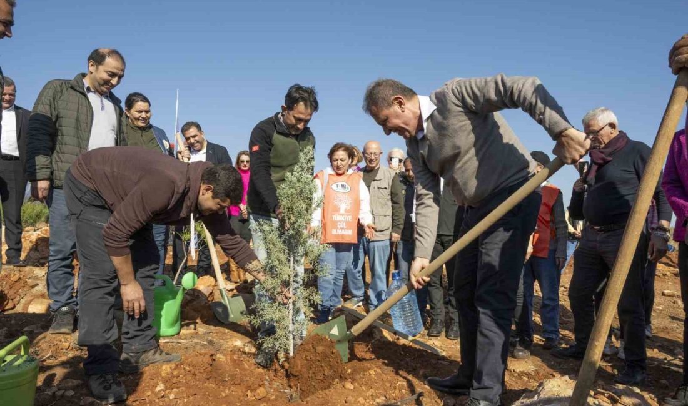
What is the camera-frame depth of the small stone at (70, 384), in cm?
351.8
